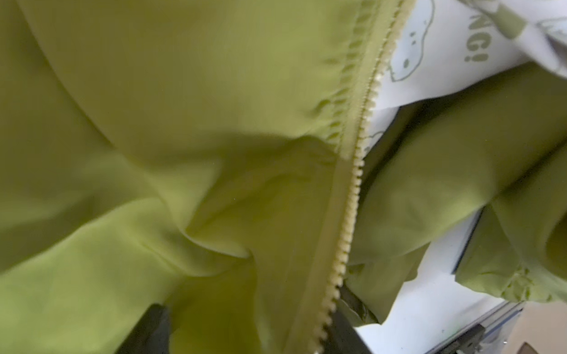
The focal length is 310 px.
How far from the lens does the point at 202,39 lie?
0.079 meters

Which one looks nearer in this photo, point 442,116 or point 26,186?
point 26,186

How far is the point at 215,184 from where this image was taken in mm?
109

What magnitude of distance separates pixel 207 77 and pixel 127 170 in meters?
0.048

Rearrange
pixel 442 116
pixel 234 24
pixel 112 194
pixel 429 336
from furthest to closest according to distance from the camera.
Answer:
pixel 429 336
pixel 442 116
pixel 112 194
pixel 234 24

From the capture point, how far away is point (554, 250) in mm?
115

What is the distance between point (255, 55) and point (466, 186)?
11.6cm

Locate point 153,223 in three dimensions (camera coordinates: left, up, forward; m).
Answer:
(0.053, -0.018, 0.119)

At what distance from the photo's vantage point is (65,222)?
104 millimetres

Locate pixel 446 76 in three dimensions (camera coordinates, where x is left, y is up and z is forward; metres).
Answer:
(-0.069, 0.041, 0.138)

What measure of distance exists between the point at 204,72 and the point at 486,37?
0.110m

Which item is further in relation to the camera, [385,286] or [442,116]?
[385,286]

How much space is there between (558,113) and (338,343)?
112 millimetres

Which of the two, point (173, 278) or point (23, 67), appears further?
point (173, 278)

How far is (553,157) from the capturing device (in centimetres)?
12.7

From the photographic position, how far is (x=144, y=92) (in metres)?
0.086

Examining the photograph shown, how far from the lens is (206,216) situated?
0.371 ft

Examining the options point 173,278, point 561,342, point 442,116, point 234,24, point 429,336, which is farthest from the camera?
point 561,342

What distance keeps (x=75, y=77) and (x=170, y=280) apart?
0.088 meters

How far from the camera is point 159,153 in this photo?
9.7 centimetres

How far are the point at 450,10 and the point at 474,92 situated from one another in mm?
46

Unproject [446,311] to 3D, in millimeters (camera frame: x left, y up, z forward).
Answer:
(-207, -161, 441)

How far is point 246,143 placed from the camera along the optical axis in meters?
0.101
